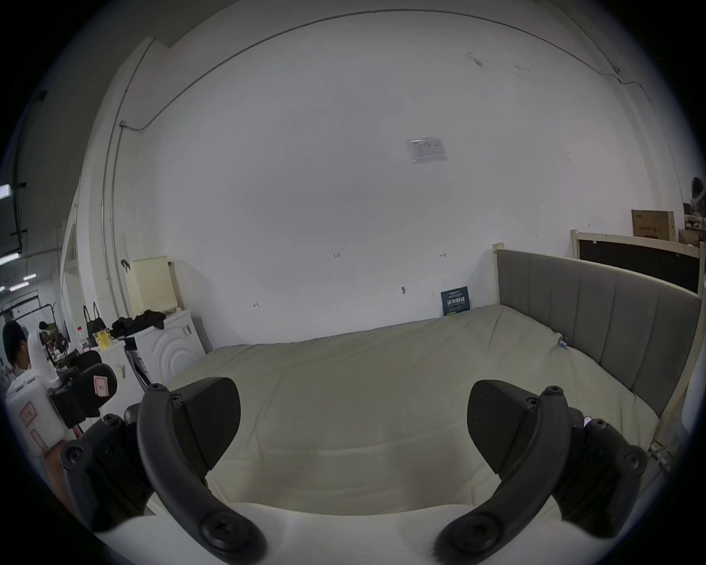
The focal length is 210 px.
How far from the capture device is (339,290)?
49.15 inches

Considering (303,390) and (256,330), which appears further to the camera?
(256,330)

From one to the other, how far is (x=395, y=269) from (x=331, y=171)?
0.69 meters

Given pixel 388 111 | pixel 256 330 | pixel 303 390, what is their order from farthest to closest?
pixel 256 330, pixel 388 111, pixel 303 390

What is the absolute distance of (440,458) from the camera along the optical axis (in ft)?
1.11

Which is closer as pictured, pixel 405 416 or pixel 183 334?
pixel 405 416

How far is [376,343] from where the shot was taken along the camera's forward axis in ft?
3.28

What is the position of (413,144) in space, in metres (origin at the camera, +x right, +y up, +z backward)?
(0.358, 0.823, -1.034)

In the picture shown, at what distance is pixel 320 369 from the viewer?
861mm

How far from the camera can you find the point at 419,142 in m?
1.03

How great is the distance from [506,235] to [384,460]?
1.33m

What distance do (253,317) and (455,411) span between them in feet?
4.40

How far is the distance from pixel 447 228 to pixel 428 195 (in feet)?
0.71

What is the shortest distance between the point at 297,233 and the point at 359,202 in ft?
1.36

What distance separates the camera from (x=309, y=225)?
3.929ft

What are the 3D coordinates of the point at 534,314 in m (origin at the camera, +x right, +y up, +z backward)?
(0.801, -0.138, -0.686)

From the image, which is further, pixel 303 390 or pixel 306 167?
pixel 306 167

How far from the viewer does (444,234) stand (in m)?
1.12

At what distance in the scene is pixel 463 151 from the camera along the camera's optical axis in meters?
1.00

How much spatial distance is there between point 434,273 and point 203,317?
1770 millimetres

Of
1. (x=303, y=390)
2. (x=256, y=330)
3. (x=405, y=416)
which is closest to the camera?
(x=405, y=416)

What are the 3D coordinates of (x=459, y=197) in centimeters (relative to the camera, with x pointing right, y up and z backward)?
(62.3, 50.3, -106.3)

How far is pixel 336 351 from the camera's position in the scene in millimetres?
1007
